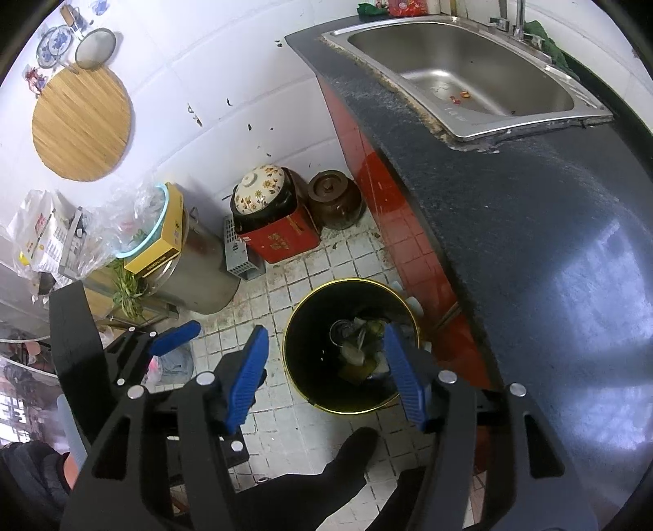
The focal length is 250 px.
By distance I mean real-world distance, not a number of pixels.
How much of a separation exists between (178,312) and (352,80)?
1.330 meters

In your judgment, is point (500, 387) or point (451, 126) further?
point (451, 126)

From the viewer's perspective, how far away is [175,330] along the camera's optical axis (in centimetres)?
19.5

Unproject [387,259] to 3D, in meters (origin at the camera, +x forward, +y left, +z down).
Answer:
(0.972, -0.233, -0.030)

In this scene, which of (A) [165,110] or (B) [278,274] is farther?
(B) [278,274]

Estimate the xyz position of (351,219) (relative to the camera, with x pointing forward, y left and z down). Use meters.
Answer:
(1.003, -0.093, -0.193)

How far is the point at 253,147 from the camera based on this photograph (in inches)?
33.28

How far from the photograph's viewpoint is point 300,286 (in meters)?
1.035

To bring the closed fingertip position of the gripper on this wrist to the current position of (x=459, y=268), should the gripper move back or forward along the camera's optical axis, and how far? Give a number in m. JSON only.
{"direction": "forward", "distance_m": 0.023}

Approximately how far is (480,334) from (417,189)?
117 millimetres

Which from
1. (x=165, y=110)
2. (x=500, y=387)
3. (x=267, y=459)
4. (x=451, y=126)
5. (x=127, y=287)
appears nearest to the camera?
(x=500, y=387)

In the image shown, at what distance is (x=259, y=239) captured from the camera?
925mm

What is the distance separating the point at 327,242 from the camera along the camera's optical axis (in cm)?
107.9

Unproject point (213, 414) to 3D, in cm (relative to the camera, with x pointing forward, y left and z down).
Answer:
(6.5, 3.7, 4.8)

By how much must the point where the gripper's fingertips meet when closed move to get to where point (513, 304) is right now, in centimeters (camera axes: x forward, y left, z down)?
(0.4, -12.2, -1.2)

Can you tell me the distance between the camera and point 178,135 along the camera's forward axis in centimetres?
67.5

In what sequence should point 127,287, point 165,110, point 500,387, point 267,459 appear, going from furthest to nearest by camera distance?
point 267,459
point 127,287
point 165,110
point 500,387

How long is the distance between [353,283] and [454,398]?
404mm

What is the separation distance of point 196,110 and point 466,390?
3.041 ft

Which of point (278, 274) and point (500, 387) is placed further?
point (278, 274)

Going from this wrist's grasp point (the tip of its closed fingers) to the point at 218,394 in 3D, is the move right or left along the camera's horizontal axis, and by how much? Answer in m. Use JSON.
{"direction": "left", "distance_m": 0.039}

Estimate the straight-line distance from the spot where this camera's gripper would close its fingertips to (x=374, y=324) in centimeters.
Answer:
49.8

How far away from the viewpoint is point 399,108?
0.224 m

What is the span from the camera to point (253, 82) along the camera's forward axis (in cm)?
61.2

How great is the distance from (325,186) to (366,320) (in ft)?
1.836

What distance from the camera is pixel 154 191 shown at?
685mm
